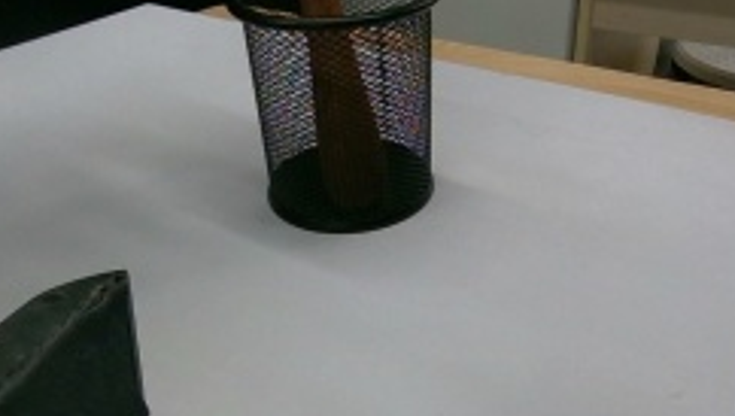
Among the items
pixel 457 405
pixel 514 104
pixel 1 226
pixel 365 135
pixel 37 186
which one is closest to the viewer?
pixel 457 405

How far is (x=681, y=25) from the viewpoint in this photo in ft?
4.483

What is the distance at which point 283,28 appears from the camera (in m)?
0.256

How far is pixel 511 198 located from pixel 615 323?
0.310 ft

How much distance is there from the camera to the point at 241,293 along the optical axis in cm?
27.1

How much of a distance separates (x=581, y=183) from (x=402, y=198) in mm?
93

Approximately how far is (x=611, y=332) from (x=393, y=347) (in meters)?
0.080

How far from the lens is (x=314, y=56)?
26.0 centimetres

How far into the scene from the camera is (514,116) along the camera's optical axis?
0.400m

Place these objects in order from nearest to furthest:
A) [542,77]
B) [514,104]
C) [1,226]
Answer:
[1,226], [514,104], [542,77]

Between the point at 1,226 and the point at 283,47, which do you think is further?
the point at 1,226

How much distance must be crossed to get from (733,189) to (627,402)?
15.8cm

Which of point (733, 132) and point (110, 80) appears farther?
point (110, 80)

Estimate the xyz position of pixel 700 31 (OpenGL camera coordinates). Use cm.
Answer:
(67.7, 35.8, -135.1)

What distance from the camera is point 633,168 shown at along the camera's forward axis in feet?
1.106

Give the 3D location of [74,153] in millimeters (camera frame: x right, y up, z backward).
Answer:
(-173, 32, -396)

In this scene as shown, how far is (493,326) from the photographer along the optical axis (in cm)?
24.2

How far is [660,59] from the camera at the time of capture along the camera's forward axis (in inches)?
77.71

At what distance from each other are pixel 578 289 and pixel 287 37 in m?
0.150

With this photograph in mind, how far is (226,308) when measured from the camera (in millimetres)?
263

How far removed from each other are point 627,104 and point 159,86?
318mm

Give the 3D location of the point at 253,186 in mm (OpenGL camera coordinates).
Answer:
(-59, 11, -348)
